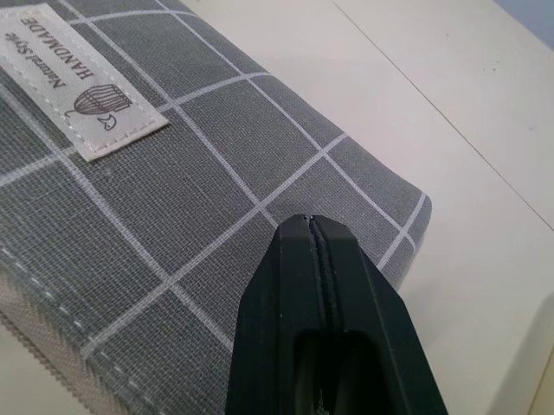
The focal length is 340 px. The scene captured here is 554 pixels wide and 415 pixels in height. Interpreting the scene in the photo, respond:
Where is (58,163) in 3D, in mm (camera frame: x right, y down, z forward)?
(-56, -11, 89)

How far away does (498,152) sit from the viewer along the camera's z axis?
23.1 centimetres

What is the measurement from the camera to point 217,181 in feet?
0.346

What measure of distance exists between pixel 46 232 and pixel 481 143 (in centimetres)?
25.3

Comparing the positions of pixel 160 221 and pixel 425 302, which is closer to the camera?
pixel 160 221

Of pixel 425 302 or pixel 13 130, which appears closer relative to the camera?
pixel 13 130

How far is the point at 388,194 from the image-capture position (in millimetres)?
133

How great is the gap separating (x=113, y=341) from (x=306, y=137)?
91 millimetres

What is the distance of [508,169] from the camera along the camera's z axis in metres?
0.225

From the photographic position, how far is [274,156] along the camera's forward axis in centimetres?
11.9

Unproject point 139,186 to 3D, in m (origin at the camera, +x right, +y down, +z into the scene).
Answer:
(-0.037, -0.006, 0.095)

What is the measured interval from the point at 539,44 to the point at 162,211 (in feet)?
1.767

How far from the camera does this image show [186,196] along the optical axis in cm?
9.9

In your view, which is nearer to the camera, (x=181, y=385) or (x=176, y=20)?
(x=181, y=385)

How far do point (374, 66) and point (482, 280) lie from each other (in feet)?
0.526

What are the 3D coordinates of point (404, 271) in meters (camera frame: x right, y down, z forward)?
(0.051, 0.025, 0.132)

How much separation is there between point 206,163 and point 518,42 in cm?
46.5

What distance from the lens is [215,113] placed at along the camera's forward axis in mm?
118

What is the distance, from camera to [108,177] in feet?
0.302

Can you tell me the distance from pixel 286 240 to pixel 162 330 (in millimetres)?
36

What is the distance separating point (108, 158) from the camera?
9.4cm
